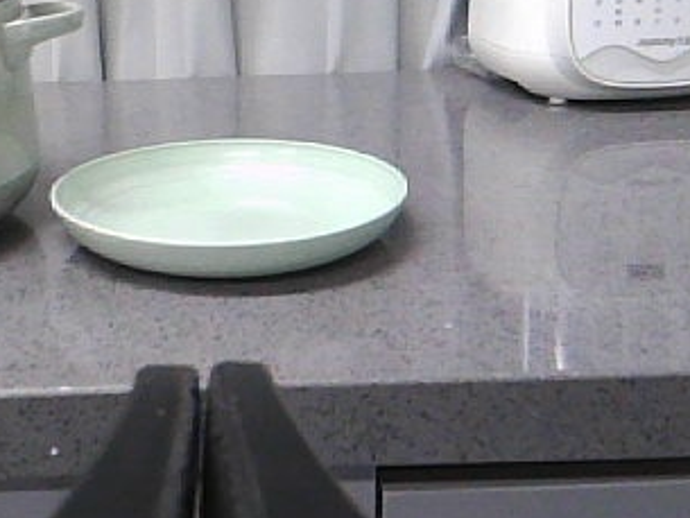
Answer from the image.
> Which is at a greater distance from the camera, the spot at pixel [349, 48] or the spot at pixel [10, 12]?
the spot at pixel [349, 48]
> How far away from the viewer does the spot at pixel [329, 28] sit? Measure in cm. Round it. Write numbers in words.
one hundred six centimetres
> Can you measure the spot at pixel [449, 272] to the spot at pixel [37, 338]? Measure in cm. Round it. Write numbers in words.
twenty-one centimetres
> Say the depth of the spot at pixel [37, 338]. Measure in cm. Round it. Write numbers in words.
forty-nine centimetres
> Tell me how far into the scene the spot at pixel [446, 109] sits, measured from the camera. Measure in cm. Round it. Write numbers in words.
ninety-two centimetres
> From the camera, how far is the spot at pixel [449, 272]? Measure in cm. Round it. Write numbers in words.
fifty-eight centimetres
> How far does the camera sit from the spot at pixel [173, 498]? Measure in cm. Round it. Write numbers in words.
nine centimetres
